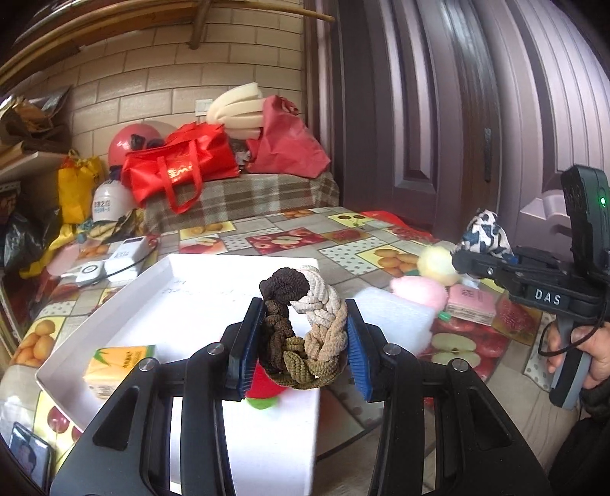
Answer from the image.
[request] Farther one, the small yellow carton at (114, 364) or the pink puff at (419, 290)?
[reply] pink puff
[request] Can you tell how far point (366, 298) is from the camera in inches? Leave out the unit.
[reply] 9.5
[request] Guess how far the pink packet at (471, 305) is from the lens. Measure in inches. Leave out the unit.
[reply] 8.9
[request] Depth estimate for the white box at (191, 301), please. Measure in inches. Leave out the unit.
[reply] 11.5
